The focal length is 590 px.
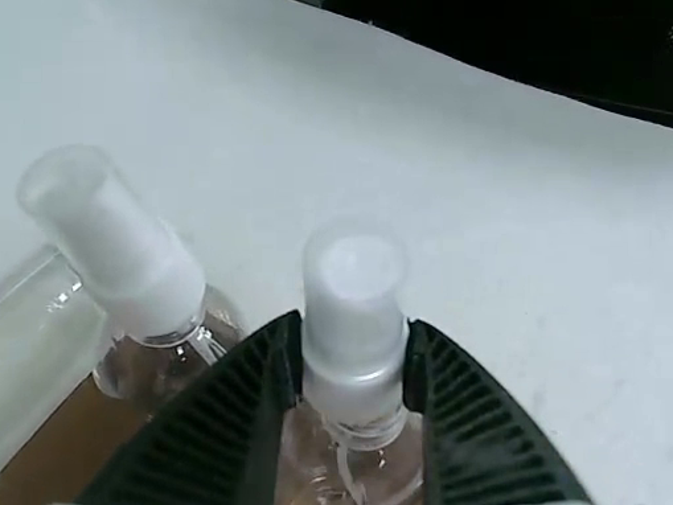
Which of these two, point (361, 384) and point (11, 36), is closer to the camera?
point (361, 384)

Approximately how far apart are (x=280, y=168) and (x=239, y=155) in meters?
0.025

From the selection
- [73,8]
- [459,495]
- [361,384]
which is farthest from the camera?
[73,8]

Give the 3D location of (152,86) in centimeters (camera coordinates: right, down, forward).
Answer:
(-11.5, -10.4, 38.6)

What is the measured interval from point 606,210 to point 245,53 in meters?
0.258

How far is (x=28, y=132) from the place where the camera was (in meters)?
0.347

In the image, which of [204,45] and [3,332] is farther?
[204,45]

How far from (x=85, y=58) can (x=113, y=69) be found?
0.070 feet

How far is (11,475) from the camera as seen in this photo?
0.727 ft

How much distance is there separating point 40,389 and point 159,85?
21.3 cm

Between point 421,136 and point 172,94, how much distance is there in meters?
0.157

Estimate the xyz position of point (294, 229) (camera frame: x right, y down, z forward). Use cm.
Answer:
(-2.2, -1.2, 31.6)

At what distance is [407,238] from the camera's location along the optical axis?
1.043 feet

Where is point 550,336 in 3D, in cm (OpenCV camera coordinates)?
(10.4, 4.1, 28.3)

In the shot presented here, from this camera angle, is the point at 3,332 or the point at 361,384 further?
the point at 3,332

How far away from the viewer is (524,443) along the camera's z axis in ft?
0.310

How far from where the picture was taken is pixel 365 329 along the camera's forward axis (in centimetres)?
12.2

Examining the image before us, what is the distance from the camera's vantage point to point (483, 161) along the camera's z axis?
36.5 centimetres

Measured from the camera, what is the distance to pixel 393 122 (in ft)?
1.256

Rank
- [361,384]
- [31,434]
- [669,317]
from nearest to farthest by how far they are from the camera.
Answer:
[361,384], [31,434], [669,317]

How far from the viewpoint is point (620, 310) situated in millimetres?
298

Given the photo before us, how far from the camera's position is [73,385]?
24.8cm
